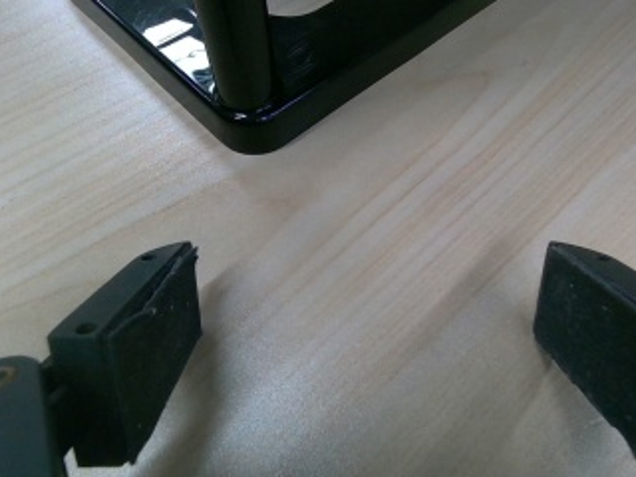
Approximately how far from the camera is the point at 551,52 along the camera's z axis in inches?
5.87

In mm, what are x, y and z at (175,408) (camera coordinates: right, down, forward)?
(-31, 37, 95)

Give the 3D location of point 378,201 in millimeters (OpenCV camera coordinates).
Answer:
(17, -10, 120)

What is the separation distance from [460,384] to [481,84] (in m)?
0.098

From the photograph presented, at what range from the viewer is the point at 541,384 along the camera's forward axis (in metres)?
0.096

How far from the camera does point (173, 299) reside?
7.8 cm

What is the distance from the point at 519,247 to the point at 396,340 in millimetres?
43

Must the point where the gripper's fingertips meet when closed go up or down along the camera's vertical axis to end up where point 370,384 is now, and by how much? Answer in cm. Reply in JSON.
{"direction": "down", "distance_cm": 2.5}

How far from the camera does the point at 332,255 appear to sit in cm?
11.2

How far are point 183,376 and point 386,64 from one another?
111 mm

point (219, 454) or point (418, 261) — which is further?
point (418, 261)

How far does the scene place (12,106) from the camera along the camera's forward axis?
0.139 metres

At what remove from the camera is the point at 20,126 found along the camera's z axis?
0.135 meters

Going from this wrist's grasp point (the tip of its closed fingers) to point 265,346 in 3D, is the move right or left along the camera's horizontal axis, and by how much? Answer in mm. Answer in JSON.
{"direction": "left", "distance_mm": 24}

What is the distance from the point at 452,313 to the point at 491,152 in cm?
5.4

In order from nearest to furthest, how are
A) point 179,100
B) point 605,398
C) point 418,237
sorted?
point 605,398 → point 418,237 → point 179,100

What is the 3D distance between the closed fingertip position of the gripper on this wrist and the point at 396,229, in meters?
0.014

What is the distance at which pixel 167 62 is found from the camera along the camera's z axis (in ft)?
0.429

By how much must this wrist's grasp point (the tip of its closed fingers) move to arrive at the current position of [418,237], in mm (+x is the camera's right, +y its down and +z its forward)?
(15, -8, 1)

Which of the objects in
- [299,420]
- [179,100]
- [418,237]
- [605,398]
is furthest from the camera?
[179,100]

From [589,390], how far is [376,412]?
4.2cm

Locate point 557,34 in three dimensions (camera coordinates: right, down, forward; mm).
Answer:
(87, -74, 154)

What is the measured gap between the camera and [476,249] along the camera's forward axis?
0.113 m

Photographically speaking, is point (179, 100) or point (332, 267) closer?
point (332, 267)

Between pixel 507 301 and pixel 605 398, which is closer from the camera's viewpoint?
pixel 605 398

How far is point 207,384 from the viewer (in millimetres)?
97

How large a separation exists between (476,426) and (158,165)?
4.23 inches
